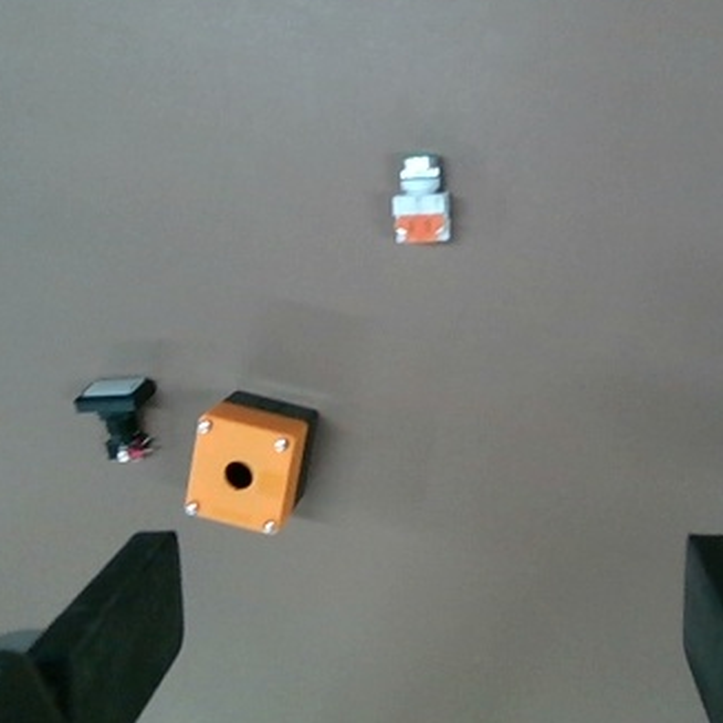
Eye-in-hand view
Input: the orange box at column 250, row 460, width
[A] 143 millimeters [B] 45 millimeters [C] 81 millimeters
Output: [C]
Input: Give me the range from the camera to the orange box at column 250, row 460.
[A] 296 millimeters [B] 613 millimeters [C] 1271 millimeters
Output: [B]
